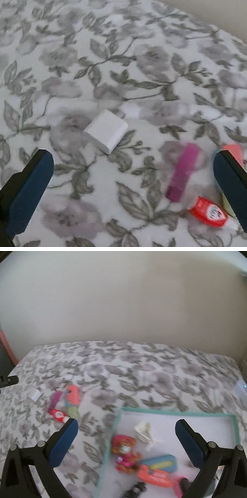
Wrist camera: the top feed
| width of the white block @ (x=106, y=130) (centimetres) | 4.3 |
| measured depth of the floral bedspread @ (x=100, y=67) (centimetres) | 33.4 |
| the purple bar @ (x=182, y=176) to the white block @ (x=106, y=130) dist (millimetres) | 111 |
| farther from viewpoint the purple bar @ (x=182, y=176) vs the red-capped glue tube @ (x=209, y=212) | purple bar |
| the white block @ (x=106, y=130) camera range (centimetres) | 24.3 |
